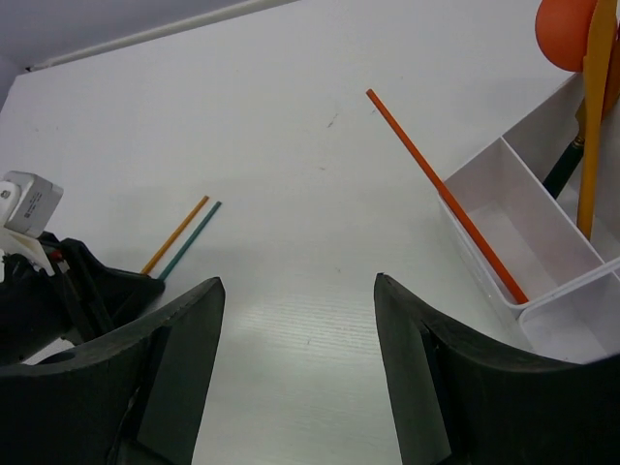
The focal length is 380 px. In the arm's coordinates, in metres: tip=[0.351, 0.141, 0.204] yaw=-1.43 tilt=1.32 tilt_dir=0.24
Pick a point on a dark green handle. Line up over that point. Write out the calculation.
Dark green handle: pixel (558, 176)
Where the gripper would land: (392, 346)
Gap right in the picture: about 0.125 m
Gap up in the picture: about 0.087 m
Picture right, in the arm's axes = (cos(yaw), sin(yaw)) = (cos(-1.43), sin(-1.43)) = (0.140, -0.990)
Picture up, in the arm's axes = (-sin(yaw), cos(yaw)) = (0.990, 0.140)
Move = gap right * picture right + gap up * picture up = 0.125 * (0.140, -0.990) + 0.087 * (0.990, 0.140) = (0.104, -0.112) m
Goal = tip + move = (0.351, 0.141) + (0.104, -0.112) = (0.455, 0.029) m
Distance to move = sqrt(0.104^2 + (-0.112)^2) = 0.153 m
Lined up to begin with (within 0.02 m)? 0.153 >= 0.02, so no
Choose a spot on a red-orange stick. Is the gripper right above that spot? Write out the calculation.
Red-orange stick: pixel (496, 262)
Where the gripper would land: (392, 346)
Gap right in the picture: about 0.084 m
Gap up in the picture: about 0.052 m
Picture right, in the arm's axes = (cos(yaw), sin(yaw)) = (cos(-1.43), sin(-1.43)) = (0.140, -0.990)
Picture up, in the arm's axes = (-sin(yaw), cos(yaw)) = (0.990, 0.140)
Move = gap right * picture right + gap up * picture up = 0.084 * (0.140, -0.990) + 0.052 * (0.990, 0.140) = (0.063, -0.076) m
Goal = tip + move = (0.351, 0.141) + (0.063, -0.076) = (0.414, 0.065) m
Distance to move = sqrt(0.063^2 + (-0.076)^2) = 0.099 m
Lined up (within 0.02 m)? 0.099 >= 0.02, so no
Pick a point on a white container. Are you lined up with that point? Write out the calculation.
White container: pixel (569, 320)
Where the gripper would land: (392, 346)
Gap right in the picture: about 0.122 m
Gap up in the picture: about 0.009 m
Picture right, in the arm's axes = (cos(yaw), sin(yaw)) = (cos(-1.43), sin(-1.43)) = (0.140, -0.990)
Picture up, in the arm's axes = (-sin(yaw), cos(yaw)) = (0.990, 0.140)
Move = gap right * picture right + gap up * picture up = 0.122 * (0.140, -0.990) + 0.009 * (0.990, 0.140) = (0.026, -0.120) m
Goal = tip + move = (0.351, 0.141) + (0.026, -0.120) = (0.377, 0.021) m
Distance to move = sqrt(0.026^2 + (-0.120)^2) = 0.123 m
Lined up (within 0.02 m)? 0.123 >= 0.02, so no
